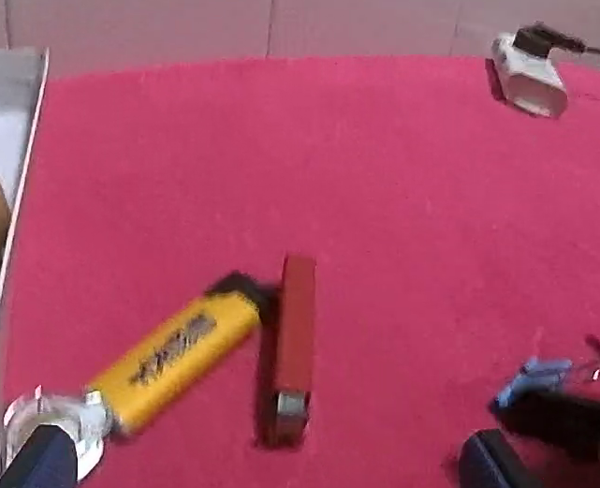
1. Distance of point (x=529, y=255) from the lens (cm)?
28.3 cm
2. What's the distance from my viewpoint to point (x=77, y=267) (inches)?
9.0 in
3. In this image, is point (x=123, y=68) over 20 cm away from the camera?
yes
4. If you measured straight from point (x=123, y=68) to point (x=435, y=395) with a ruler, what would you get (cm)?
31.4 cm
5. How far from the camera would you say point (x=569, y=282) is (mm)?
272 mm
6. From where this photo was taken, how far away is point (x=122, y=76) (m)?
0.382 m
